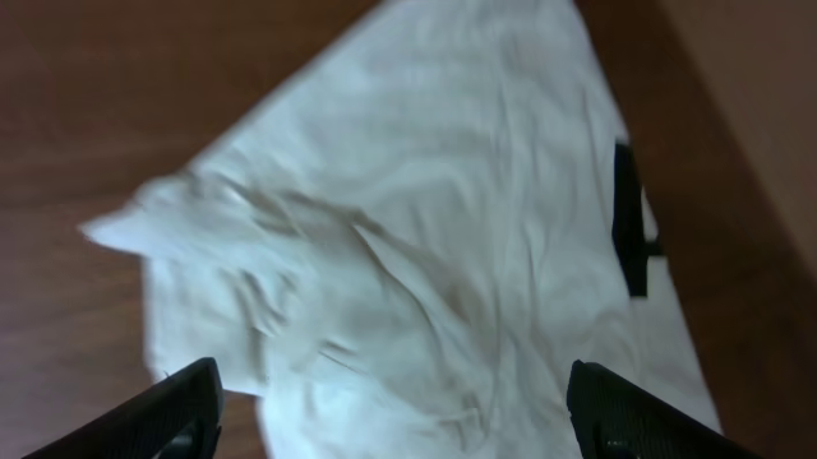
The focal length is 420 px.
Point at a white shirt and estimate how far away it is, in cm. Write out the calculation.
Location: (421, 230)
Edges: (145, 348), (640, 191)
Size in pixels = sqrt((640 - 145)**2 + (348 - 191)**2) = 519 px
True size ~ 26.0 cm
Depth = focal length * true size / size in pixels = 420 * 26.0 / 519 = 21.0 cm
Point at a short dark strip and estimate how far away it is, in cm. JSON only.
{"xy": [624, 223], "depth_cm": 22.9}
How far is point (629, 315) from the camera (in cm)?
21.4
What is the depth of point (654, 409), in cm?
6.9
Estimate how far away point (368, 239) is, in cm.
19.0
